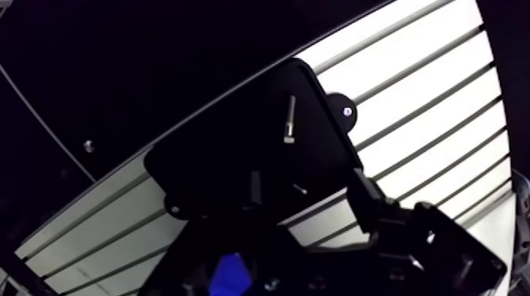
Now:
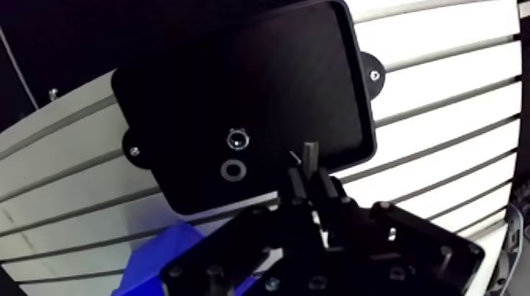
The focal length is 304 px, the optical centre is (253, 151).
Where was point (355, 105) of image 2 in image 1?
[336, 137]
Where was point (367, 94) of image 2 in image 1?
[342, 129]
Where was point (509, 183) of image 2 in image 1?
[508, 158]
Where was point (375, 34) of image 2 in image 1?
[342, 75]
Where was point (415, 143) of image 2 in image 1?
[400, 151]
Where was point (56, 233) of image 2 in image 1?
[126, 278]
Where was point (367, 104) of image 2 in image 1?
[344, 135]
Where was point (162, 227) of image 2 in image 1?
hidden
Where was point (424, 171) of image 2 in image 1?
[416, 171]
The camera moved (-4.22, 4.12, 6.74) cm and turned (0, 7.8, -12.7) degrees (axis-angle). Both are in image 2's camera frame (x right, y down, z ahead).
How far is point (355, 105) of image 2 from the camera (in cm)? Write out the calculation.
In image 1: (336, 137)
Lens distortion: small
Corrected for the turn = (336, 137) rotated by (0, -7.8, 12.7) degrees = (294, 151)
Parallax in x = 294 - 355 = -61 px
Pixels from centre = 294 - 253 = 41 px
Depth = (focal length * move right - pixels from centre * move ahead) / parallax = (304 * (-4.22) - 41 * 6.74) / (-61) = (-1282.88 - 276.34) / (-61) = -1559.22 / (-61) = 25.6 cm
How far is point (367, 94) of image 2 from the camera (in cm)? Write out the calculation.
In image 1: (342, 129)
Lens distortion: too large to triangulate
Depth by eye: about 23.8 cm
